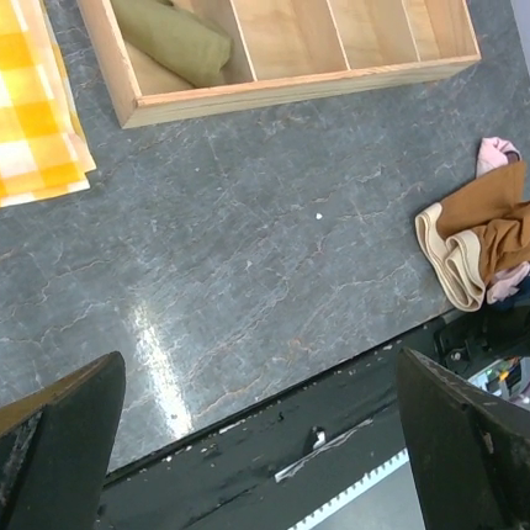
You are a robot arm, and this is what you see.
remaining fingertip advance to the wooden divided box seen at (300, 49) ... 43 centimetres.
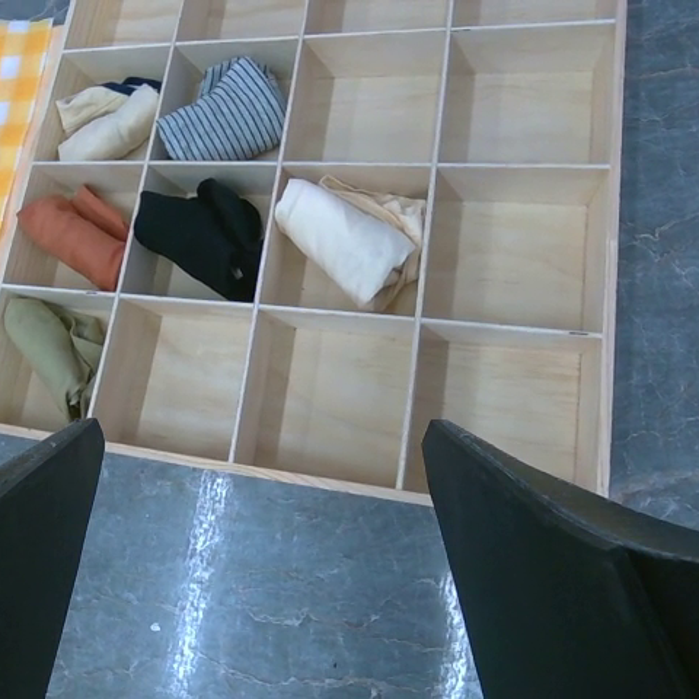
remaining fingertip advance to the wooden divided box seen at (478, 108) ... 34 centimetres.
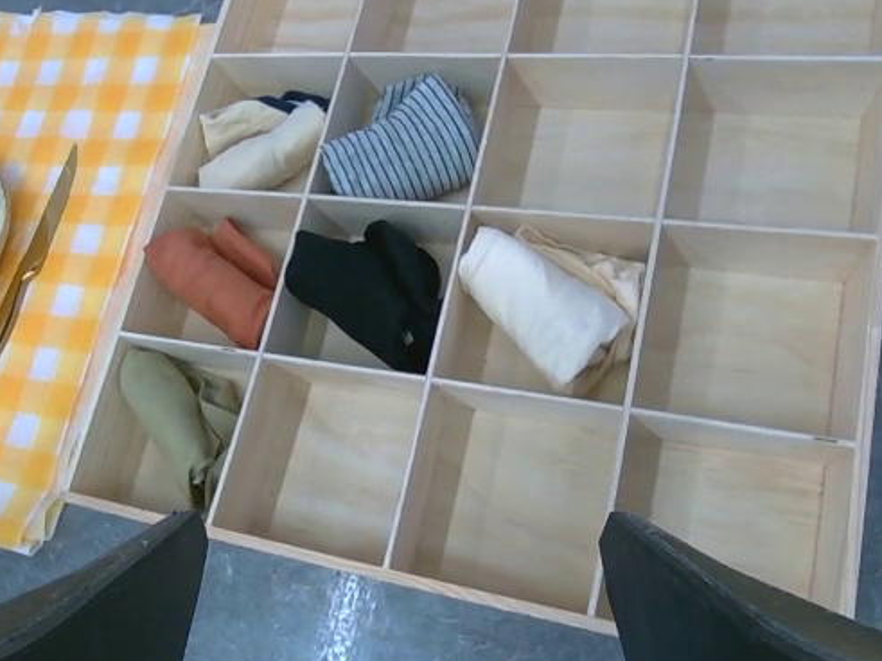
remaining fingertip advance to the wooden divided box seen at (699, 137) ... 34 centimetres.
